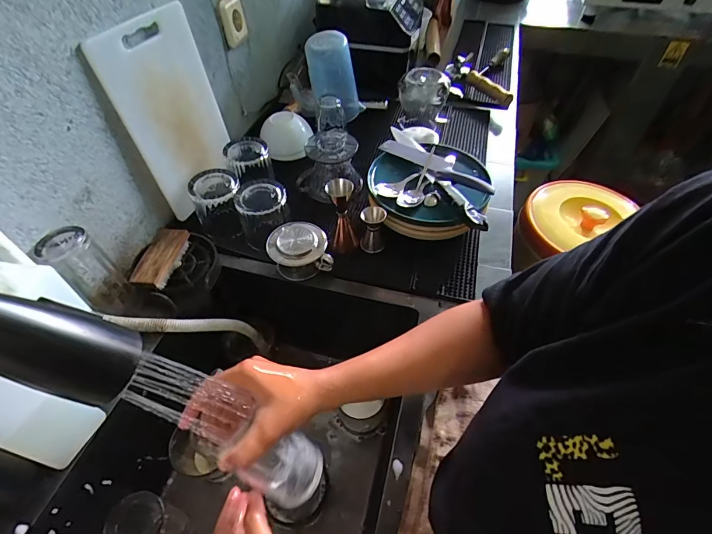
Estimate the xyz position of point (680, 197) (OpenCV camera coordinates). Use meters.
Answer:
(0.188, -0.040, 0.219)

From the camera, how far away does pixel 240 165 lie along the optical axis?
0.680 m

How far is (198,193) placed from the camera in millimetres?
636

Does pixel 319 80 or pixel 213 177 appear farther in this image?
pixel 319 80

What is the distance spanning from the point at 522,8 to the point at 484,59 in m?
0.668

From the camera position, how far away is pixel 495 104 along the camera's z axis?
100.5 centimetres

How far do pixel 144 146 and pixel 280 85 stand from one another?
0.576 metres

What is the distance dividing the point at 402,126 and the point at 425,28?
0.487 m

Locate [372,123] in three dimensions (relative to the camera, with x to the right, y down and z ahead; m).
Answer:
(0.045, -0.383, 1.010)

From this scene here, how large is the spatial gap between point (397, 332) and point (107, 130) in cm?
56.8

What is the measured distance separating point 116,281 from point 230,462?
0.350 m

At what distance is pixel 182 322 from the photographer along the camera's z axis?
21.80 inches

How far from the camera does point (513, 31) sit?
146.1 centimetres

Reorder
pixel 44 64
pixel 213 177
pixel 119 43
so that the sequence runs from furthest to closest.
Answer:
pixel 213 177
pixel 119 43
pixel 44 64

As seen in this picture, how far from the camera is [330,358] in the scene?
76.0 centimetres

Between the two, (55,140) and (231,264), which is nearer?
(55,140)

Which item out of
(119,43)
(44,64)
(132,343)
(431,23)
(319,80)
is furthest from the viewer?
(431,23)

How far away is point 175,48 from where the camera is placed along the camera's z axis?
0.606 m

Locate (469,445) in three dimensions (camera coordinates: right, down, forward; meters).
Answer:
(0.082, 0.129, 0.274)

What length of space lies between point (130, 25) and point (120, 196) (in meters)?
0.244

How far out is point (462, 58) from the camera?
3.319 ft

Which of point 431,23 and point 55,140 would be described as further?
point 431,23

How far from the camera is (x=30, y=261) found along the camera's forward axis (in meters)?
0.441
